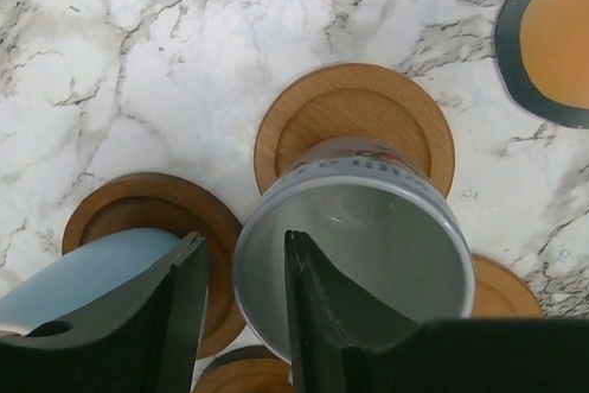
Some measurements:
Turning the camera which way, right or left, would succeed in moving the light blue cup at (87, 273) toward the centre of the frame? left
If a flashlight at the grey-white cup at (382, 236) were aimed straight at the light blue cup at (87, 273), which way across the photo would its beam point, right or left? left
